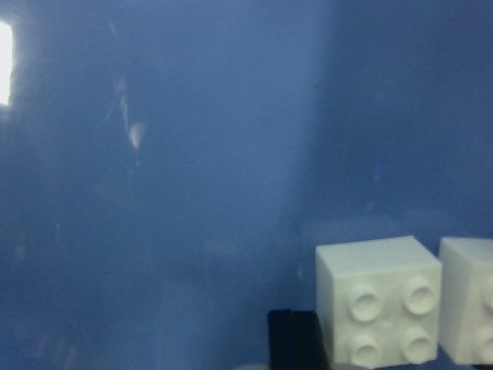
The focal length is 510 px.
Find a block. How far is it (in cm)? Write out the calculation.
Position in the image: (379, 287)
Edges: (373, 241), (387, 366)
Size in the image = sqrt((387 - 373)^2 + (366 - 241)^2) = 126 px
Physical size: about 3.7 cm
Depth = focal length * physical size / size in the image = 510 * 3.7 / 126 = 15.0 cm
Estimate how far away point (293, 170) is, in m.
0.159
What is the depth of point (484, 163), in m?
0.168
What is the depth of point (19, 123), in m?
0.141
